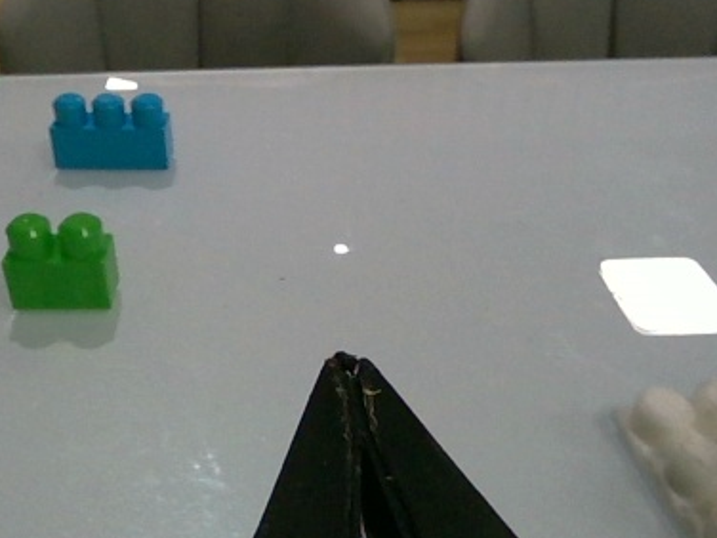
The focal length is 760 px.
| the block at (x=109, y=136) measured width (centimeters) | 6.2 |
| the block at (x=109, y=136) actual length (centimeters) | 9.9 |
